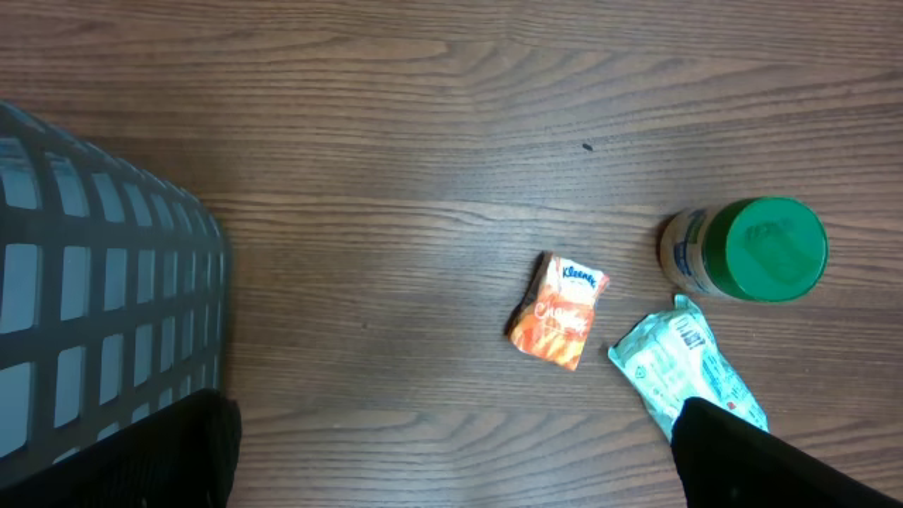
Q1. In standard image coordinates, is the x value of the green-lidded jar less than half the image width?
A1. no

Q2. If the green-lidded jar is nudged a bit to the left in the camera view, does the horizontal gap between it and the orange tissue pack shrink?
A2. yes

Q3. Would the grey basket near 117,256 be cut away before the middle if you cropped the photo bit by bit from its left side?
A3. yes

